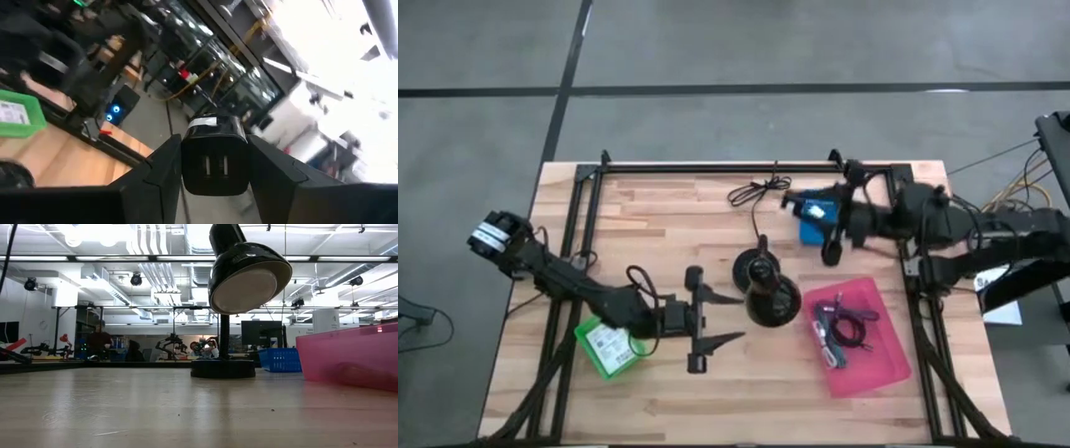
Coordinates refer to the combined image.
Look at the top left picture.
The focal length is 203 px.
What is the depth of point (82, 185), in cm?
52.1
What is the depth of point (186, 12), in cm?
421.5
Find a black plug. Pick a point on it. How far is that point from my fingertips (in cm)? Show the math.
Where the fingertips would meet: at (217, 144), depth ≈ 10.9 cm
Black plug: at (214, 155), depth ≈ 9.5 cm
Ahead = object depth - fingertip depth = 9.5 - 10.9 = -1.4 cm
Right of the fingertips ≈ -0.3 cm
Down from the fingertips ≈ 0.3 cm
Straight-line distance = √(ahead² + right² + down²) = √((-1.4)² + (-0.3)² + 0.3²) = 1.5 cm
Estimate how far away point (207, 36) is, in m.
4.378
